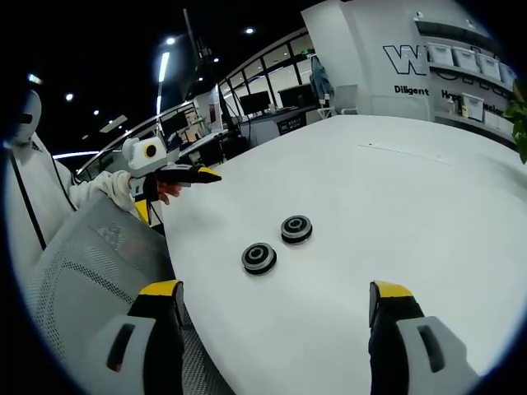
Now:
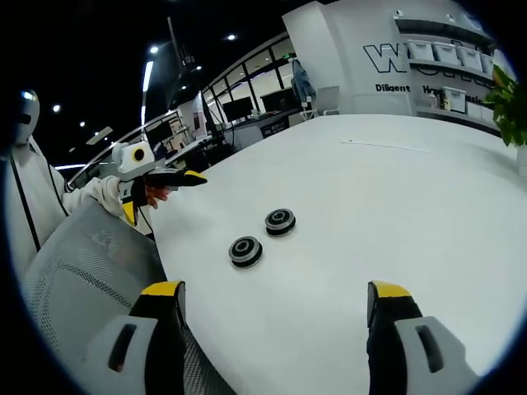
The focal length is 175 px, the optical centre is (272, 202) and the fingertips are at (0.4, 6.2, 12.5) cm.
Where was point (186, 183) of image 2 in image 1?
[199, 180]
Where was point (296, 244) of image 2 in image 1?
[311, 253]
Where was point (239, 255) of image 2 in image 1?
[252, 263]
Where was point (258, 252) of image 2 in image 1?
[273, 260]
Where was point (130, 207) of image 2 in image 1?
[142, 204]
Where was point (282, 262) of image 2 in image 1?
[296, 269]
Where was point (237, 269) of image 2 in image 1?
[250, 276]
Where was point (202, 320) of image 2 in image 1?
[207, 321]
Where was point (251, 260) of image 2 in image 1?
[265, 268]
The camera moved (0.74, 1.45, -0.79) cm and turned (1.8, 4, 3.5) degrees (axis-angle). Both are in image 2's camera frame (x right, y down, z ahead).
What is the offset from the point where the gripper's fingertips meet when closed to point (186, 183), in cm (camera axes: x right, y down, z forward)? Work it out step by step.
Match in image 1: (199, 180)
Lens distortion: small
Corrected for the turn = (199, 180) rotated by (-1.8, -4, -3.5) degrees = (183, 190)
Parallax in y = 190 - 183 = 7 px, too small to triangulate
Depth ≈ 29.8 cm
Right of the camera ≈ -16.0 cm
Down from the camera ≈ -3.5 cm
Offset = (right, down, depth) - fingertips = (-16.0, -3.5, 29.8) - (0.4, 6.2, 12.5) = (-16.4, -9.7, 17.3) cm
Would the fingertips close on that exact spot? no
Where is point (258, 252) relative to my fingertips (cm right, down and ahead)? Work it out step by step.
Match in image 1: (273, 260)
Lens distortion: small
Corrected for the turn = (273, 260) rotated by (-1.8, -4, -3.5) degrees = (264, 266)
Parallax in y = 266 - 252 = 14 px
Pixels from centre = 266 - 202 = 64 px
Depth = (focal length · move down - pixels from centre · move ahead) / parallax = (175 · 1.45 - 64 · (-0.79)) / 14 = (253.75 - (-50.56)) / 14 = 304.31 / 14 = 21.7 cm
Right of the camera ≈ -1.7 cm
Down from the camera ≈ 6.4 cm
Offset = (right, down, depth) - fingertips = (-1.7, 6.4, 21.7) - (0.4, 6.2, 12.5) = (-2.1, 0.2, 9.2) cm
Would the fingertips close on that exact spot? no
